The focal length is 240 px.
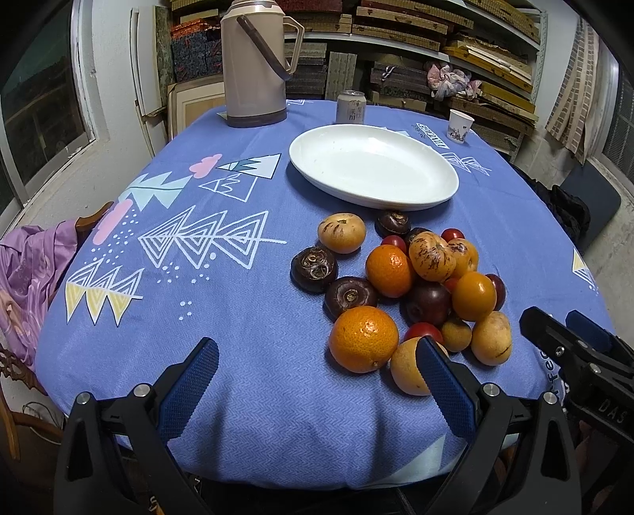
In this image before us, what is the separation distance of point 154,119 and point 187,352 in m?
1.681

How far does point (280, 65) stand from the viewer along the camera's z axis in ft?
1.258

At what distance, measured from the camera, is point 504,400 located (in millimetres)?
54

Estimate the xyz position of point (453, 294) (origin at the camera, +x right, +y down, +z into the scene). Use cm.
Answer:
(10.5, 1.9, 16.8)

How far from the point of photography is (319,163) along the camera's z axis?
1.143ft

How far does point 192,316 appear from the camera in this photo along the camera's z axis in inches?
7.49

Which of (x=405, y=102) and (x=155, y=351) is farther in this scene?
(x=405, y=102)

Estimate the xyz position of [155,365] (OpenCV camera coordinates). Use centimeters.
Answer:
(-13.3, 7.9, 15.7)

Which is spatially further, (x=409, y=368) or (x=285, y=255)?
(x=285, y=255)

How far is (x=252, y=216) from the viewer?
0.901 ft

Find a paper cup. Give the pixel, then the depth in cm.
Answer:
[459,125], 48.0 cm

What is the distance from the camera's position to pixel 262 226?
0.265 metres

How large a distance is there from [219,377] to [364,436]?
112mm

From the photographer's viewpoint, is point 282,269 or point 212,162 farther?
point 212,162

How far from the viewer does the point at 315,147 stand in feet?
1.215

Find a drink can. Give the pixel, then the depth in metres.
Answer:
(350, 107), 0.436 metres

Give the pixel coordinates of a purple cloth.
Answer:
(28,273)

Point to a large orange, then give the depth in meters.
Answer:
(362, 338), 0.143 meters

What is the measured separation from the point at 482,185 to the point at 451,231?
24.6 cm

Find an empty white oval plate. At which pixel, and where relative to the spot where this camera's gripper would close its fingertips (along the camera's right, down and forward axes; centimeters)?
(372, 166), offset (8.7, -19.9, 22.5)

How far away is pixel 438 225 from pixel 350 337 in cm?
21.7

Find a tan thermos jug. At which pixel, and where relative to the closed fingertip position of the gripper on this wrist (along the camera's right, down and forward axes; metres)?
[255,63], offset (-0.135, -0.480, 0.244)

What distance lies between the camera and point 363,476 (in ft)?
0.378
